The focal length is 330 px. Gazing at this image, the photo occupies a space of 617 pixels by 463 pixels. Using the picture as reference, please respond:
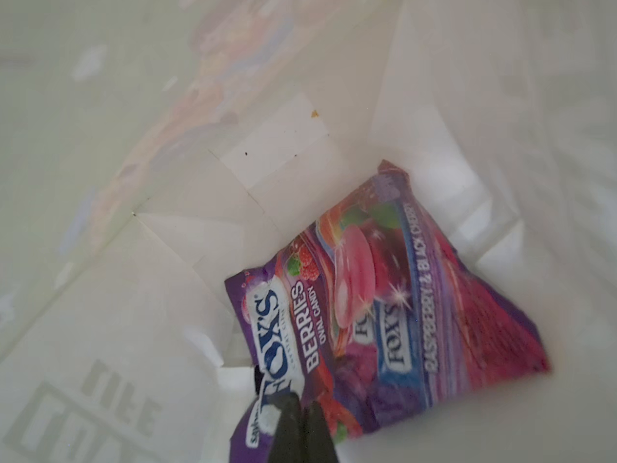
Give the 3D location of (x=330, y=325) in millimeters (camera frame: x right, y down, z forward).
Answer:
(12, 46, 171)

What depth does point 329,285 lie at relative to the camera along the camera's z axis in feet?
0.590

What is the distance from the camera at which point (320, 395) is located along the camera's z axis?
0.159m

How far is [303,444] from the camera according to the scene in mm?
72

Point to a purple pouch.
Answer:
(388, 300)

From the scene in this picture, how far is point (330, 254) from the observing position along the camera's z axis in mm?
185

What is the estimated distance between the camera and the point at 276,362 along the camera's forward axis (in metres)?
0.184

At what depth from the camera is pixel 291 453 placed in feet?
0.230

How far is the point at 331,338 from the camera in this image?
0.168 meters

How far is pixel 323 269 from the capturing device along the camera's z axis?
185mm
